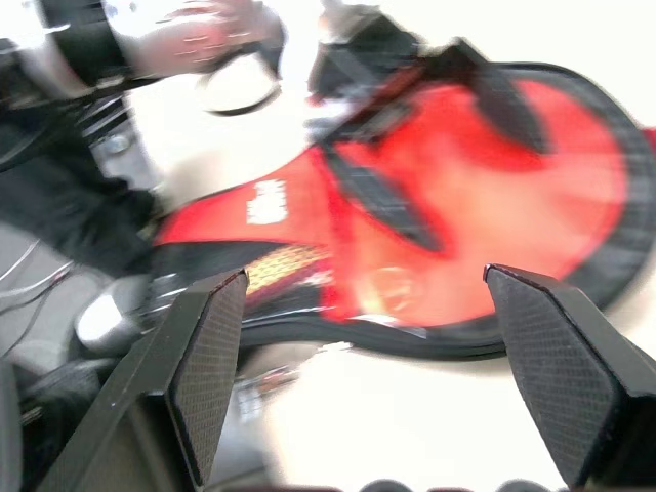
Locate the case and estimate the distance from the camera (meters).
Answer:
(533, 164), 0.216 meters

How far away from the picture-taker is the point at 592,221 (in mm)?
198

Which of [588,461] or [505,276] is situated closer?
[588,461]

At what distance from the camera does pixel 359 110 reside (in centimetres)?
21.7

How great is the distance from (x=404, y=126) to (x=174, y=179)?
0.619ft

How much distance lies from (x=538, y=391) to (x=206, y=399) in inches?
2.58

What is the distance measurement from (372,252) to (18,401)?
24.3cm

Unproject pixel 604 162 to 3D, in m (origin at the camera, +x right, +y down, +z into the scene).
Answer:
(0.146, -0.043, 0.207)

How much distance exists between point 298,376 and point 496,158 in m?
0.17

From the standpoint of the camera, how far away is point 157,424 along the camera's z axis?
0.06 meters

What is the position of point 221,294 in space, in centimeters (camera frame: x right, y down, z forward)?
(-2.1, 1.0, 8.4)

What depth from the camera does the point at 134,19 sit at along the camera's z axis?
23.0 centimetres

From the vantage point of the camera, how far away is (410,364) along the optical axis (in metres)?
0.22

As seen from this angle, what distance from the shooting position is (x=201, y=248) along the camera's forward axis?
0.879ft

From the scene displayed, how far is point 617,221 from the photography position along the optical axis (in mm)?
194

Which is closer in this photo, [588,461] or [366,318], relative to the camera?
[588,461]

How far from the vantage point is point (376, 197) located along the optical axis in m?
0.21

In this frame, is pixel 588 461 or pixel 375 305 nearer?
pixel 588 461
